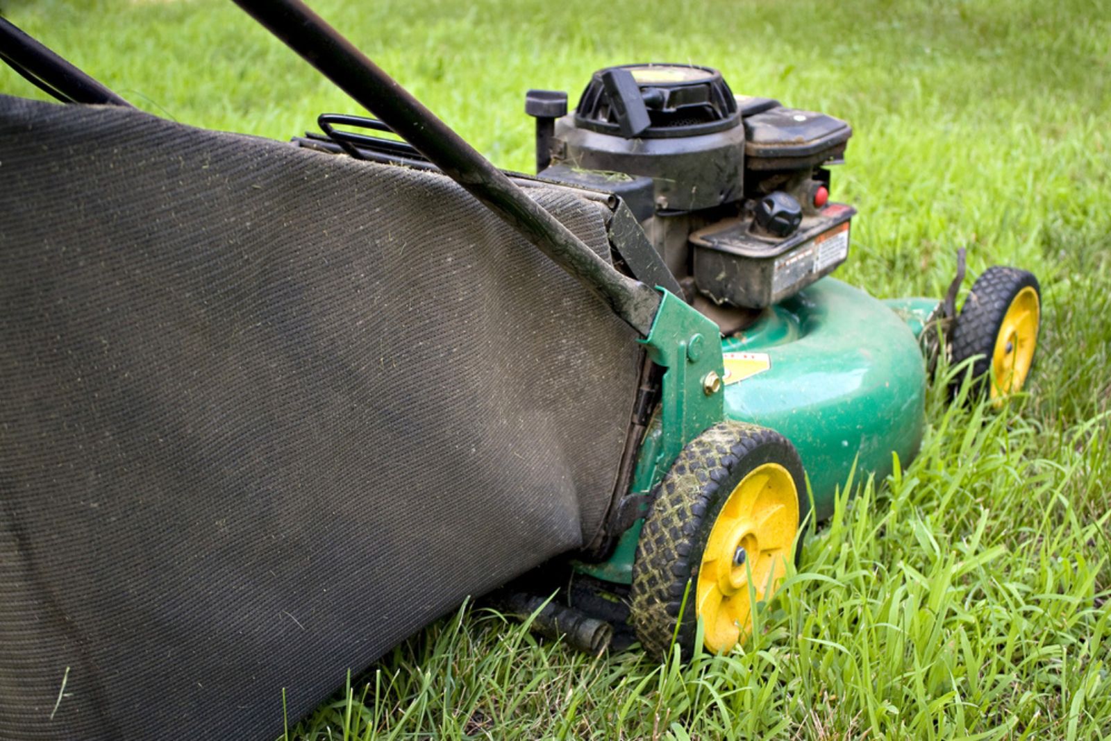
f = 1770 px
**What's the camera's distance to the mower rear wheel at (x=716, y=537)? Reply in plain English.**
1.54 metres.

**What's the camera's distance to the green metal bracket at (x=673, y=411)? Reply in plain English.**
1.53 metres.

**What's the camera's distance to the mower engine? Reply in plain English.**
1.75 metres.

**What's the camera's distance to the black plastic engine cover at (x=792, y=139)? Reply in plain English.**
1.80 metres.

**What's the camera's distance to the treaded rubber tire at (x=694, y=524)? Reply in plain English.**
1.49 metres.

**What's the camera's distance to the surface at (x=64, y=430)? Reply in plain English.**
1.19 metres.

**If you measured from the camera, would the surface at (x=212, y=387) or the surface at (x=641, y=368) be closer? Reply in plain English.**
The closer one is the surface at (x=212, y=387).

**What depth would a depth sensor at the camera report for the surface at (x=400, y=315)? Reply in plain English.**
1.33 metres, roughly.

